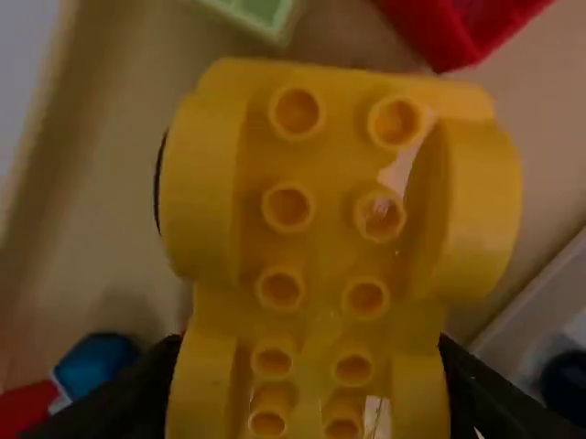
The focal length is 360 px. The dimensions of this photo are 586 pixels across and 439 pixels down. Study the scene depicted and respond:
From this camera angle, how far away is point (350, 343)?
0.070 meters

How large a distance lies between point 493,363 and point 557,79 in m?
0.070

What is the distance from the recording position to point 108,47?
7.7 cm

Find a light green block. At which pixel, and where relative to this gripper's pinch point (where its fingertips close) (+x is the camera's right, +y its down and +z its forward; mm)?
[261,15], offset (-7, -67, -40)

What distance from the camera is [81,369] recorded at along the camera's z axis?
0.088m

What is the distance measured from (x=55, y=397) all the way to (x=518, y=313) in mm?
123

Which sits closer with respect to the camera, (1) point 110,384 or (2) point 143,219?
(1) point 110,384

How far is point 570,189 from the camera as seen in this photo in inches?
3.34

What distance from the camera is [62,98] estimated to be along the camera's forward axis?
0.077 m

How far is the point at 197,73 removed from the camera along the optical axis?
8.0 centimetres

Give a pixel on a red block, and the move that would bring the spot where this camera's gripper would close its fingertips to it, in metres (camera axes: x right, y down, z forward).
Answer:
[450, 32], offset (0.024, -0.065, -0.038)

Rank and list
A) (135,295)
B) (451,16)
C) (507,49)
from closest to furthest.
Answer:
(451,16)
(507,49)
(135,295)

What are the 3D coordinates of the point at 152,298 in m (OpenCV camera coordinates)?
(-0.040, 0.021, 0.097)

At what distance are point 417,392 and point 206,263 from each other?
4.7 centimetres

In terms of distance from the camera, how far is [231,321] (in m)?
0.070

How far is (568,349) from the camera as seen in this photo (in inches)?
3.35

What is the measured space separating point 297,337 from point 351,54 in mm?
61

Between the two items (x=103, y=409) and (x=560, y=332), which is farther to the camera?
(x=560, y=332)

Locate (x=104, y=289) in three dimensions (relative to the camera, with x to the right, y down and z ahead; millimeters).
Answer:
(-53, 18, 97)
